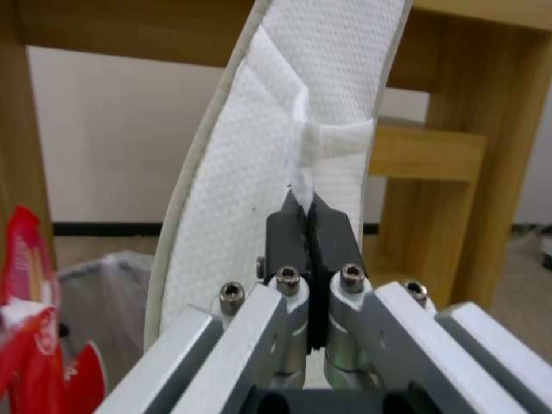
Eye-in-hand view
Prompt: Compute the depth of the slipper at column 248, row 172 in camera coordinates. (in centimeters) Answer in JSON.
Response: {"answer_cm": 16.1}

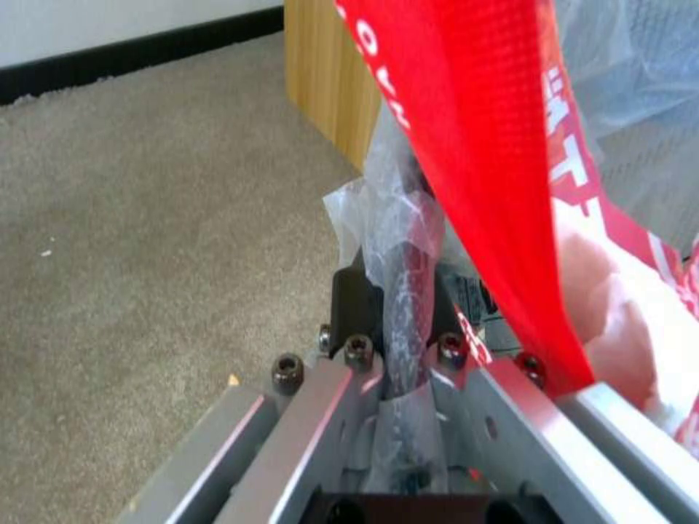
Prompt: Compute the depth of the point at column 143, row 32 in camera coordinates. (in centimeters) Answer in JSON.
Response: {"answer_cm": 77.7}

